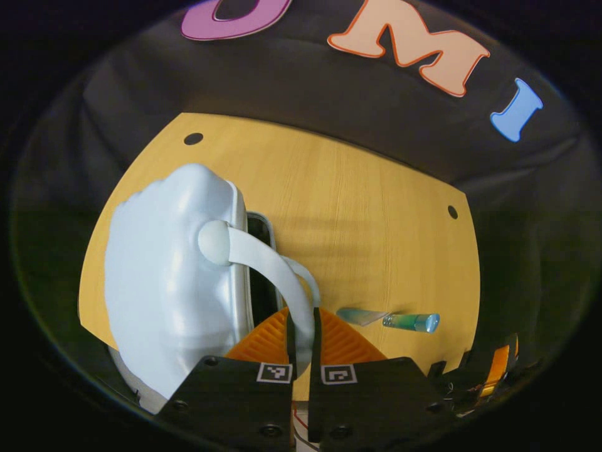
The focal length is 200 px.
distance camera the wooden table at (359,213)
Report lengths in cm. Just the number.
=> 44.0
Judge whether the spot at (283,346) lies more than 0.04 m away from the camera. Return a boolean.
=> true
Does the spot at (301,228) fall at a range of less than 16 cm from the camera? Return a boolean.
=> false
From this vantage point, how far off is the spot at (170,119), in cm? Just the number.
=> 47.9
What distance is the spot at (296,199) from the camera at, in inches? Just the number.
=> 16.5
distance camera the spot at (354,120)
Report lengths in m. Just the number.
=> 0.433
